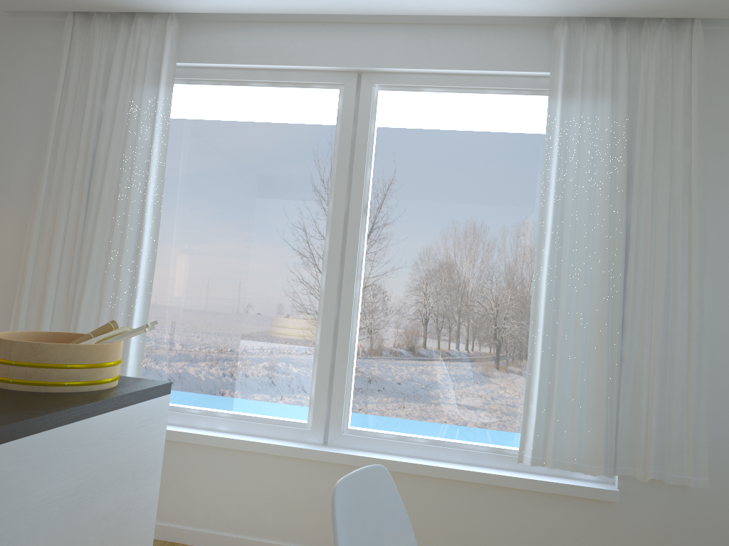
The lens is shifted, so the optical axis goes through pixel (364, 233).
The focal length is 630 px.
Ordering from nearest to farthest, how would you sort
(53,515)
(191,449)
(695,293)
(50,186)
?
(53,515) → (695,293) → (191,449) → (50,186)

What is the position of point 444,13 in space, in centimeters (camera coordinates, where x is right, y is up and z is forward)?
(39, 107, 308)

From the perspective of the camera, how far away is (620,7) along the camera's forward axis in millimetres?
2863

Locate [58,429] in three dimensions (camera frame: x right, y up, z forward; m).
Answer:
(-0.76, -0.49, 1.56)

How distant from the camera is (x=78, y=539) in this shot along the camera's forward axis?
5.52 feet

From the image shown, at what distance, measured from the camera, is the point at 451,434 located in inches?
120

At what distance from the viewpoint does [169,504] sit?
3.16 metres

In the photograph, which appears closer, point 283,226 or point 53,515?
point 53,515

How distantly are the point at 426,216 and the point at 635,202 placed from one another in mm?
975

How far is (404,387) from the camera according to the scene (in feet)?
10.2

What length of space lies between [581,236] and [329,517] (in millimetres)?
1788

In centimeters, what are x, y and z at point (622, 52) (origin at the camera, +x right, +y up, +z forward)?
(122, 85, 297)

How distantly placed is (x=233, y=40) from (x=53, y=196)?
128 centimetres

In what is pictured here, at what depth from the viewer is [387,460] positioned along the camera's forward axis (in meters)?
2.96

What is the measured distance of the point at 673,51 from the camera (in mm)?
2961

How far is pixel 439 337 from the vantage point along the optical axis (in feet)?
10.2

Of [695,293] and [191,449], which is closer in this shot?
[695,293]

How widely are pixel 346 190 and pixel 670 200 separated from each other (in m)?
1.53

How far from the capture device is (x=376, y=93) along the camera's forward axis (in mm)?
3296

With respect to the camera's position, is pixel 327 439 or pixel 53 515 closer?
pixel 53 515

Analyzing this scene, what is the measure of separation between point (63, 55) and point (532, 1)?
2489 millimetres

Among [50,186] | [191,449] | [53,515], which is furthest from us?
[50,186]

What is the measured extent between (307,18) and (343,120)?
0.58m
